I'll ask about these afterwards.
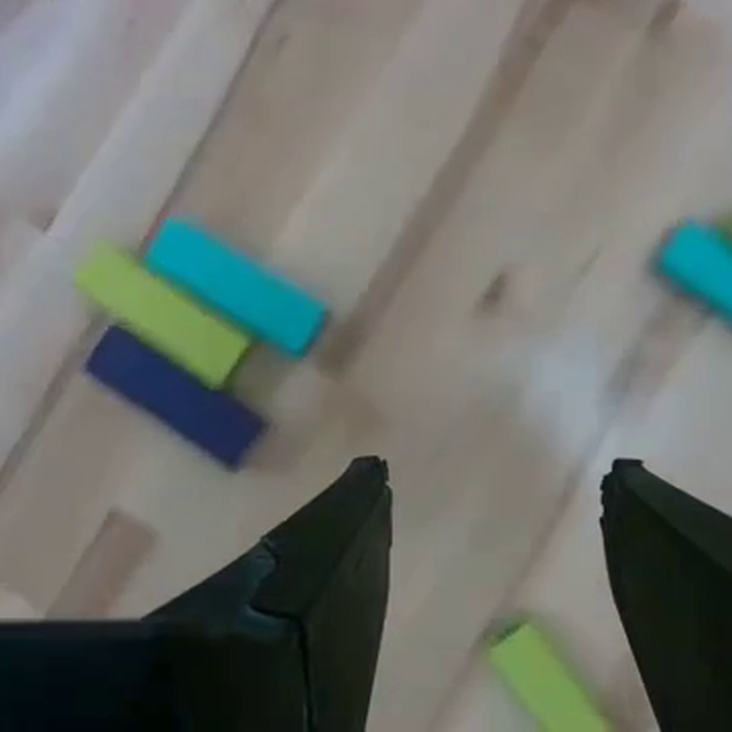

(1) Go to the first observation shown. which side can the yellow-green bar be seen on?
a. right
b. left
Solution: a. right
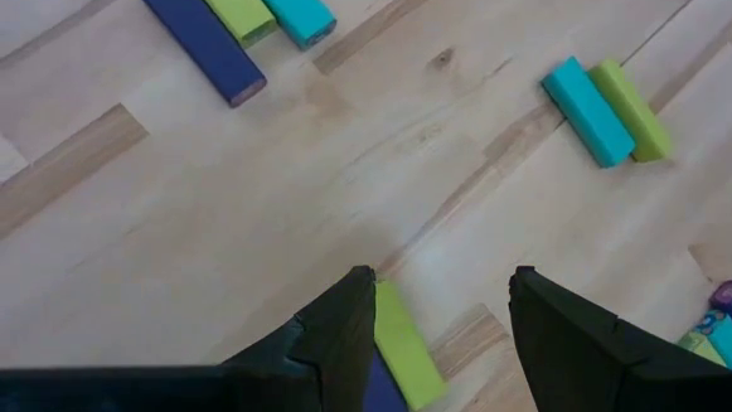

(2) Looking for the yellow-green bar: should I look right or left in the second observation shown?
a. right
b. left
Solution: b. left
